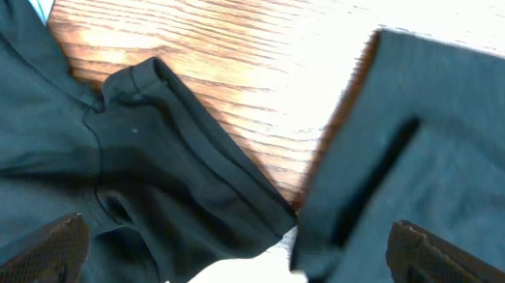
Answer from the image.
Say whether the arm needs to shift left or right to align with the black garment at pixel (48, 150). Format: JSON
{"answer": "left"}
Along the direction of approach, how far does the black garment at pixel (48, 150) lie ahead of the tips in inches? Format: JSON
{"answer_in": 4.3}
